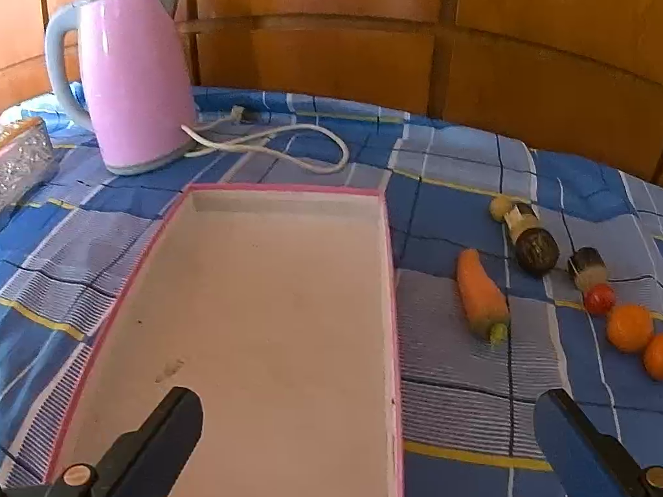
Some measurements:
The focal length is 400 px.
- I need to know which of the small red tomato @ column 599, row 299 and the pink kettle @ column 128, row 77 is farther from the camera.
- The pink kettle.
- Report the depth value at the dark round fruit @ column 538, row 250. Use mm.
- 329 mm.
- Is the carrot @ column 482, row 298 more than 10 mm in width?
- Yes.
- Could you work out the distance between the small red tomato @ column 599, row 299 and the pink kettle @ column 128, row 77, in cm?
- 54.0 cm.
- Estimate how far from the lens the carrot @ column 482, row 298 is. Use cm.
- 28.3 cm.
